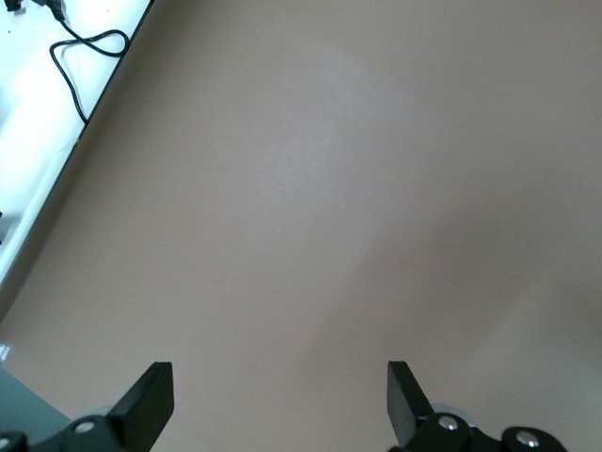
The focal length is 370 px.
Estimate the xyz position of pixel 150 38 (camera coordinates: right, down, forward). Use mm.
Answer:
(-240, -300, 566)

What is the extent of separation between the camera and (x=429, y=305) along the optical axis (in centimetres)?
55.1

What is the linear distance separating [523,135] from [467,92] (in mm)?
99

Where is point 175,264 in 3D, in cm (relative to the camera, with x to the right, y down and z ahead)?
(-21.0, 5.6, 59.5)

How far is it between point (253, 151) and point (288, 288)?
22.1cm

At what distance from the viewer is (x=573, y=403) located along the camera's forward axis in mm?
537

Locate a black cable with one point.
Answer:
(86, 40)

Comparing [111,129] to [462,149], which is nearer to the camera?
[462,149]

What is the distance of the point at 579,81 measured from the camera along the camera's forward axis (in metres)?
0.50

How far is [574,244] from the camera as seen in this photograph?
0.52m

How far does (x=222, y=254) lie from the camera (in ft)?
1.92

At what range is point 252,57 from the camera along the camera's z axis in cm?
54.9

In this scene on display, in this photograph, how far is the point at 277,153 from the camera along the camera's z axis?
559 millimetres

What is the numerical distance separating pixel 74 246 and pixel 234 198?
0.29 meters

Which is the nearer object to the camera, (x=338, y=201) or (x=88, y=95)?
(x=338, y=201)

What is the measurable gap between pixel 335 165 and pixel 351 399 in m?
0.37

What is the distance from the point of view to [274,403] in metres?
0.60

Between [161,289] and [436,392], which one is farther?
[161,289]
